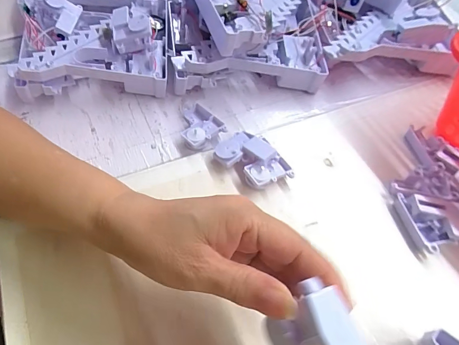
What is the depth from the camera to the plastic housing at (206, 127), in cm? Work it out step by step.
Opposite edges: (197, 102), (197, 151)
Real size parallel to the image plane ≈ 4.9 cm
Size in pixels = 151 - 102 = 49 px
Focal length ≈ 330 px
Depth = focal length · real size / size in pixels = 330 · 4.9 / 49 = 33.0 cm
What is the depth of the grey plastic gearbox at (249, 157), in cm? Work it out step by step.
Opposite edges: (234, 133), (291, 178)
Real size parallel to the image plane ≈ 6.7 cm
Size in pixels = √((291 - 234)² + (178 - 133)²) = 73 px
Depth = focal length · real size / size in pixels = 330 · 6.7 / 73 = 30.3 cm
